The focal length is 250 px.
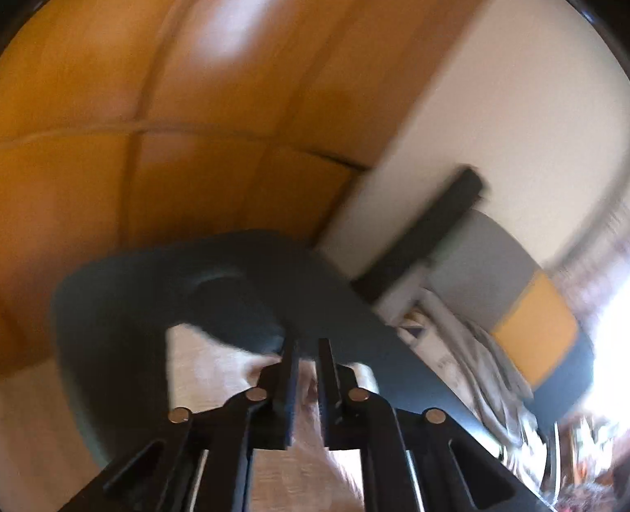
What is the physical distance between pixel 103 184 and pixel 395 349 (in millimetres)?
664

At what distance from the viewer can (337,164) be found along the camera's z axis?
2.961 feet

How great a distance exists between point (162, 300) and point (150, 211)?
0.28 meters

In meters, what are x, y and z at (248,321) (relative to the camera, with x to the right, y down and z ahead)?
(-0.101, 0.098, 0.362)

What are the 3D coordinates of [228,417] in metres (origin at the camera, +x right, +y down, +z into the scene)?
(-0.025, 0.048, 0.061)

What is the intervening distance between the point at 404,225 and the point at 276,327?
2.987 ft

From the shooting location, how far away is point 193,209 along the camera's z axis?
1.899 feet

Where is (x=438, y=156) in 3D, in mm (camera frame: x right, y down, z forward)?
(559, -460, 986)

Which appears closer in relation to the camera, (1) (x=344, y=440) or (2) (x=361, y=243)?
(1) (x=344, y=440)

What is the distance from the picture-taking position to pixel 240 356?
24.6cm

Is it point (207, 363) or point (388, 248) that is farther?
point (388, 248)

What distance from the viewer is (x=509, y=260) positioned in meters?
0.79

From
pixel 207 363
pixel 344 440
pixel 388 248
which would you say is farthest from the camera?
pixel 388 248

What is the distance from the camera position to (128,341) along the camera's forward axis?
0.24 meters

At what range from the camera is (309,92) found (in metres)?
0.56

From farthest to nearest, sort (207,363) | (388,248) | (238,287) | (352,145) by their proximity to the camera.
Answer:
(388,248) > (352,145) > (238,287) > (207,363)

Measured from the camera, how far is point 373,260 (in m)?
1.19

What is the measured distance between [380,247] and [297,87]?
2.730 ft

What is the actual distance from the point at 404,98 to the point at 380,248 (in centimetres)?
70.1

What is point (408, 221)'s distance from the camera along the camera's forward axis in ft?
3.63

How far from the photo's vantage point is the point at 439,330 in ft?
2.41

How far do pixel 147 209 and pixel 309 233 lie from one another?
2.416ft
